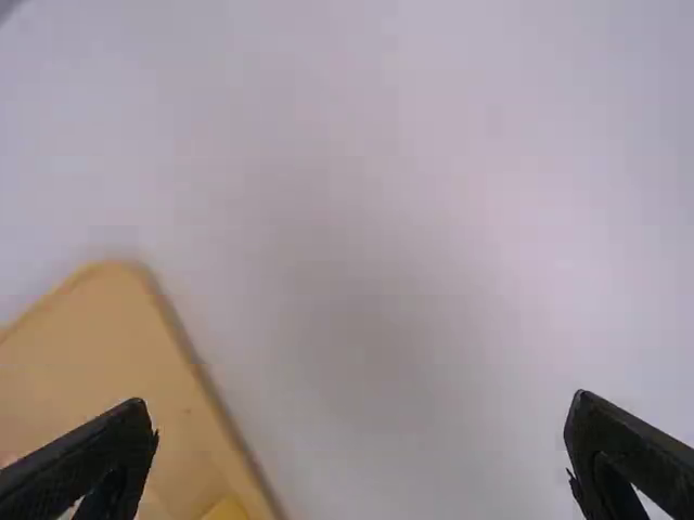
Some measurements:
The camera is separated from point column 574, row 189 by 21.3 centimeters.
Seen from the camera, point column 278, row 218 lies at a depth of 24.8 centimeters.
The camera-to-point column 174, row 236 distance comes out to 26.3 centimeters.
